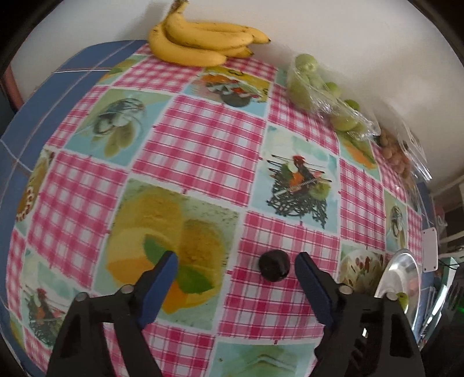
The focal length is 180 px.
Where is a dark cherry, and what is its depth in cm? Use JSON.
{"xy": [274, 262], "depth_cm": 13.8}
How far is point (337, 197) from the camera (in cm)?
20.4
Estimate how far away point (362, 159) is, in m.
0.247
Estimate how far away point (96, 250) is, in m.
0.122
